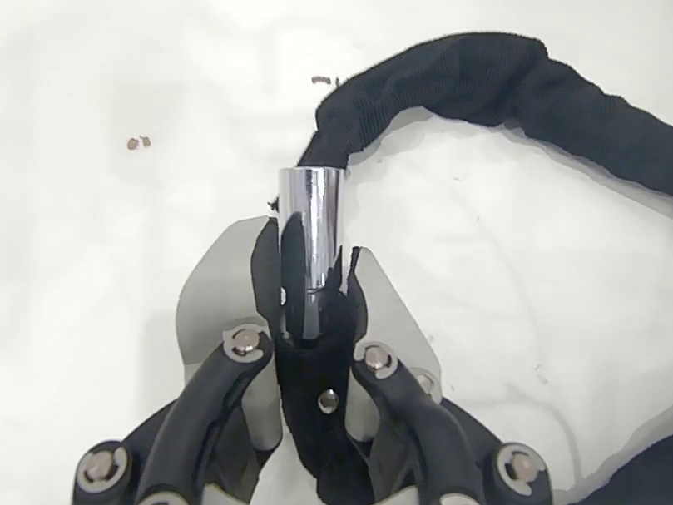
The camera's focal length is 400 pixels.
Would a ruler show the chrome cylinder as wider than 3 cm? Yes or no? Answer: no
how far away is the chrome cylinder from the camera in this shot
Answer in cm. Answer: 11.7
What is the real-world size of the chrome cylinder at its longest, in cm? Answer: 5.0
